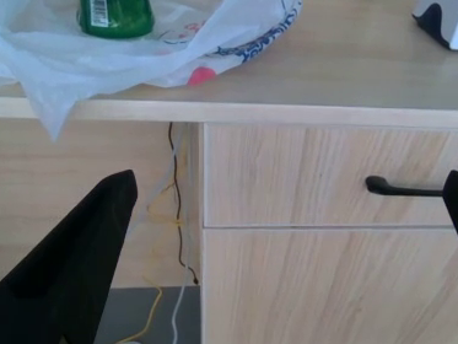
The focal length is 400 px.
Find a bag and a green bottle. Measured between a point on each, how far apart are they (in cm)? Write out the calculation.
Bag: at (224, 11), depth ≈ 32.3 cm
Green bottle: at (114, 11), depth ≈ 33.8 cm
Gap across the image ≈ 9.5 cm
Depth gap = 33.8 − 32.3 = 1.5 cm
Straight-line distance = √(gap across the image² + depth gap²) = √(9.5² + 1.5²) = 9.6 cm
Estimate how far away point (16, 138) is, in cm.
82.3
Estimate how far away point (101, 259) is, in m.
0.101
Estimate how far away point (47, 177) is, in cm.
89.8
